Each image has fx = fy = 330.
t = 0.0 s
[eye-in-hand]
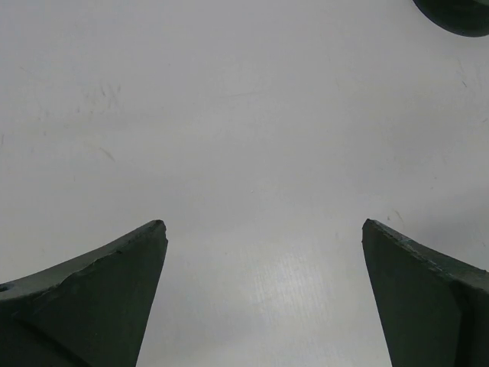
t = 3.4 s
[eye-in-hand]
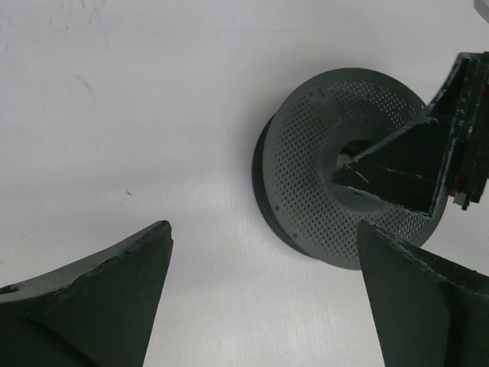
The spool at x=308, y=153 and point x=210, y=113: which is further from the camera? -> I think point x=210, y=113.
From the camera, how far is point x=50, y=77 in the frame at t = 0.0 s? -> Around 0.462 m.
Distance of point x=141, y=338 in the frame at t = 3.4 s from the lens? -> Depth: 0.114 m.
